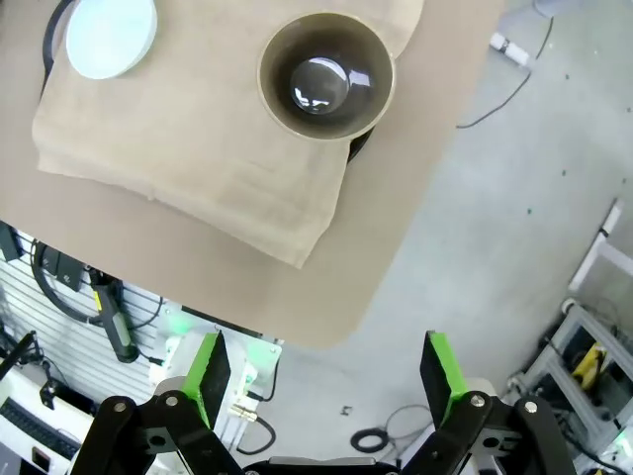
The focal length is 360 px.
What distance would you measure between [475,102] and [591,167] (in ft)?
2.111

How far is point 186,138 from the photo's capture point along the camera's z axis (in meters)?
0.366

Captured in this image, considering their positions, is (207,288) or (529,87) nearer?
(207,288)

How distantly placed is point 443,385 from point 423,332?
150.3 centimetres

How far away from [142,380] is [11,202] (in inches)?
19.13

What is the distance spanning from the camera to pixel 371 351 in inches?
60.79

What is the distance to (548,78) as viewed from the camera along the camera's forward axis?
1.115 metres

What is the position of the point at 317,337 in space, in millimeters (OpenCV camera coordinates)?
(-5, 125, 475)

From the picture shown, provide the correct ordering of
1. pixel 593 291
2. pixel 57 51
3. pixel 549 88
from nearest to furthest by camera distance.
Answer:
pixel 57 51 → pixel 549 88 → pixel 593 291

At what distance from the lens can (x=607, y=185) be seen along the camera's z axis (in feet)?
4.105

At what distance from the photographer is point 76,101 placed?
1.114 feet

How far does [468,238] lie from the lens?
1357 millimetres

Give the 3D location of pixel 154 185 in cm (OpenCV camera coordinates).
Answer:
(-19.2, -6.9, 37.9)

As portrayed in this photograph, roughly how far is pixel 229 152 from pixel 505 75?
1.224 meters

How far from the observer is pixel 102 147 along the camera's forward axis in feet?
1.178

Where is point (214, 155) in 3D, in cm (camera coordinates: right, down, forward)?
(-11.8, -9.8, 37.4)

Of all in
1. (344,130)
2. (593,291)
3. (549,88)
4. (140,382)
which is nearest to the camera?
(344,130)

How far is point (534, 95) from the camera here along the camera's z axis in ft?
3.760

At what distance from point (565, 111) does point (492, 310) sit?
926 millimetres

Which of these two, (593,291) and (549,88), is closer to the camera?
(549,88)

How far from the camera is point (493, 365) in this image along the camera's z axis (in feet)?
5.240

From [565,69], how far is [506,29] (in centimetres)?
30.8

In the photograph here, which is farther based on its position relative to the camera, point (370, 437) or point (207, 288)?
point (370, 437)
